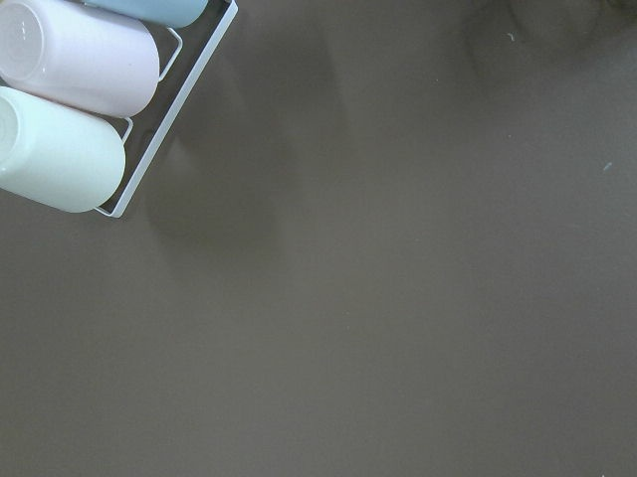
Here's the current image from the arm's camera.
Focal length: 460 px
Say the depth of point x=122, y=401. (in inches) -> 16.1 inches
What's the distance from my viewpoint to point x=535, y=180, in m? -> 0.384 metres
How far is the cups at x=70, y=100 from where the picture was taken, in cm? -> 30.7 centimetres
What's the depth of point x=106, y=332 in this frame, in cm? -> 41.5 centimetres
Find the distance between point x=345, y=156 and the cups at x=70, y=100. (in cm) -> 21.3 centimetres
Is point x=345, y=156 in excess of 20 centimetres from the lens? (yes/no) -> Yes
